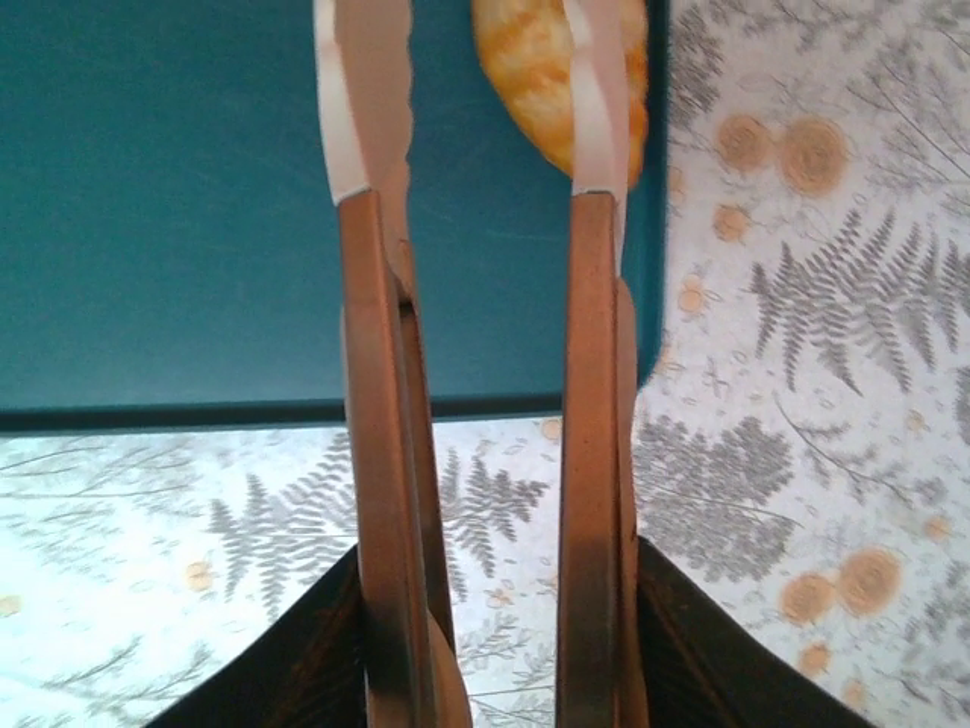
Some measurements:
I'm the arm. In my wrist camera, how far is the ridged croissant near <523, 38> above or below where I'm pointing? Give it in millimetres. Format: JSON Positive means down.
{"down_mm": -84}

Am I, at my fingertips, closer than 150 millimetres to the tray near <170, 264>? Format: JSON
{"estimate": false}

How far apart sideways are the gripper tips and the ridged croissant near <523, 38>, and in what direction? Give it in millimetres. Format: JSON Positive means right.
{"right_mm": 11}

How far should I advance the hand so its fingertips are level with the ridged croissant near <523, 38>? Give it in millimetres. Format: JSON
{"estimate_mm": 189}

